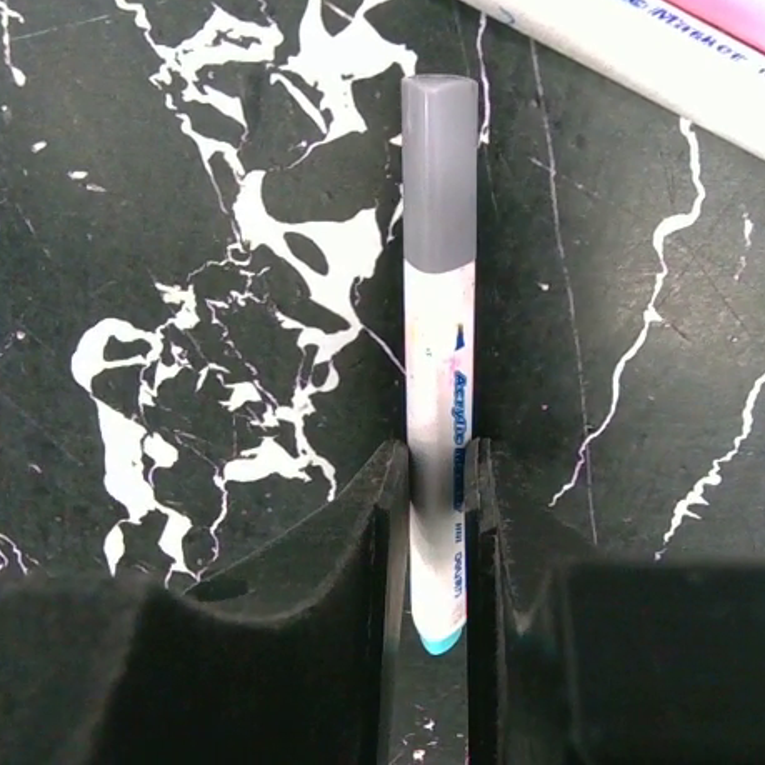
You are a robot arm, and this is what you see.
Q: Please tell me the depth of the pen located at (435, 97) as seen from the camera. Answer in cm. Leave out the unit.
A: 10.9
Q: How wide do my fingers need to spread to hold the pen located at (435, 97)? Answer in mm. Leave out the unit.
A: 12
